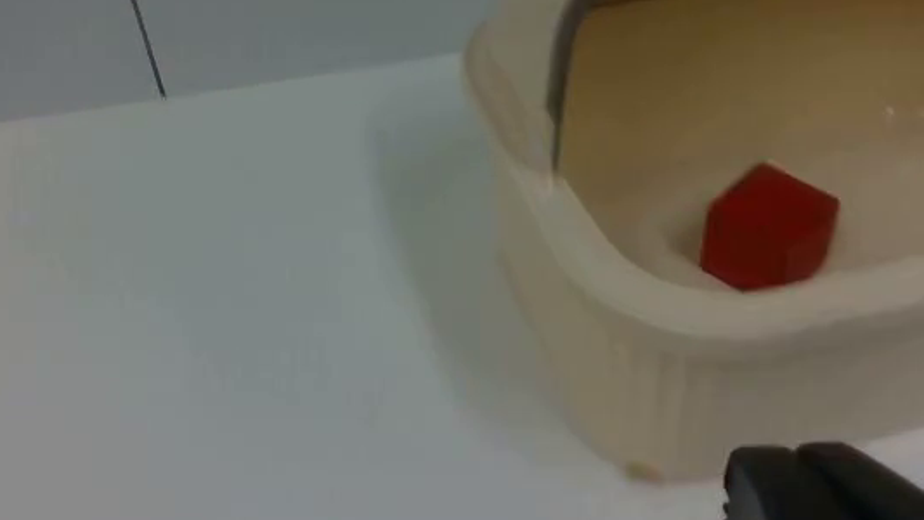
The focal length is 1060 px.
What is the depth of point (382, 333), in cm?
59.2
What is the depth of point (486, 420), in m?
0.545
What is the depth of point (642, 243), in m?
0.620
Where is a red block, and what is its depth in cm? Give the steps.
Pixel: (767, 224)
Edge pixels: (710, 205), (824, 262)
Span in pixels = sqrt((824 - 710)^2 + (262 - 205)^2) = 127 px
Physical span ≈ 7.0 cm
Distance from the camera = focal length * physical span / span in pixels = 1060 * 7.0 / 127 = 58.4 cm
